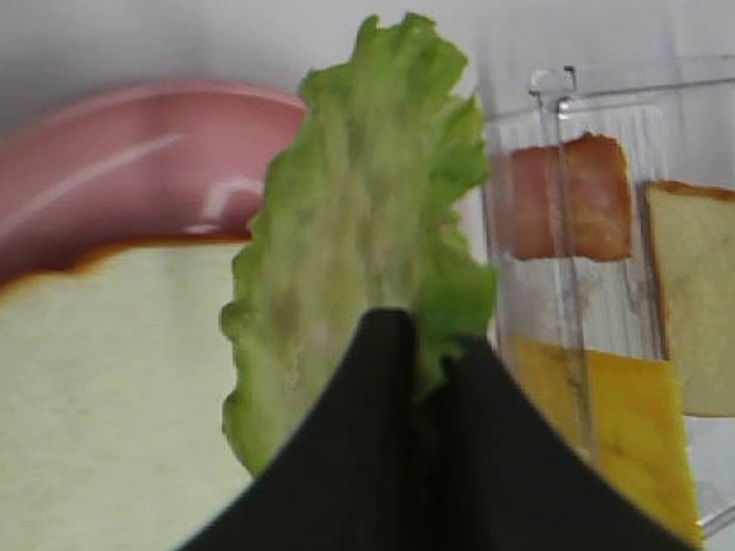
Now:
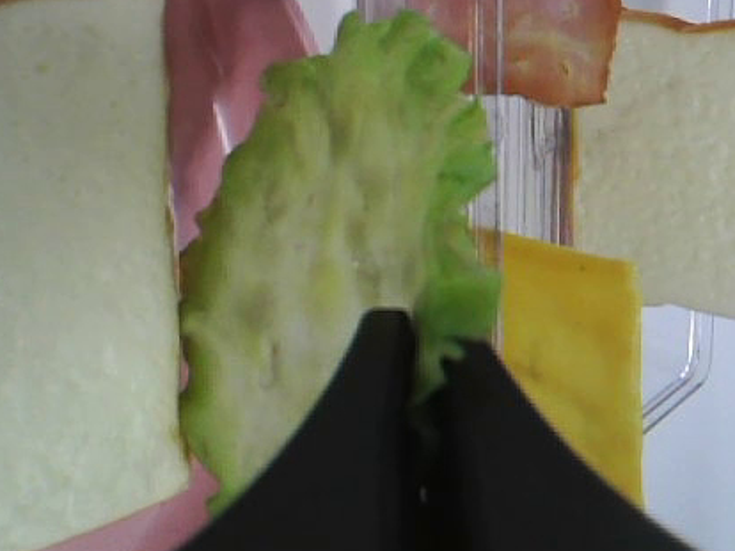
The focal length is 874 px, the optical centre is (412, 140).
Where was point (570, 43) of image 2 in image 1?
[607, 222]
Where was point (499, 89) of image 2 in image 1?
[573, 252]
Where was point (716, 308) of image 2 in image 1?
out of view
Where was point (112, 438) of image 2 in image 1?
hidden
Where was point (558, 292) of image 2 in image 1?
[627, 386]
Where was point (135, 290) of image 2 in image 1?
hidden
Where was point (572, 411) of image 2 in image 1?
[647, 471]
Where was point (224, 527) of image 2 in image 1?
on the gripper
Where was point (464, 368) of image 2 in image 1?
on the gripper
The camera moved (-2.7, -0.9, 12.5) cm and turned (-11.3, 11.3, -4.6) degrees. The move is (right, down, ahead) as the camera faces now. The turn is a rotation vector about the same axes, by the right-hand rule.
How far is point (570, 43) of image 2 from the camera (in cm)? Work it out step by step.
Match in image 1: (607, 222)
Lens distortion: small
Corrected for the turn = (607, 222) rotated by (11.3, -11.3, 4.6) degrees = (431, 57)
Shift in x = 431 - 570 = -139 px
Pixels from centre = 431 - 412 = 19 px
Depth = (focal length * move right - pixels from centre * move ahead) / shift = (874 * (-2.7) - 19 * 12.5) / (-139) = (-2359.8 - 237.5) / (-139) = -2597.3 / (-139) = 18.7 cm
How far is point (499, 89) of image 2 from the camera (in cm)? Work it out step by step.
Match in image 1: (573, 252)
Lens distortion: small
Corrected for the turn = (573, 252) rotated by (11.3, -11.3, 4.6) degrees = (396, 84)
Shift in x = 396 - 499 = -103 px
Pixels from centre = 396 - 412 = -16 px
Depth = (focal length * move right - pixels from centre * move ahead) / shift = (874 * (-2.7) - (-16) * 12.5) / (-103) = (-2359.8 - (-200)) / (-103) = -2159.8 / (-103) = 21.0 cm
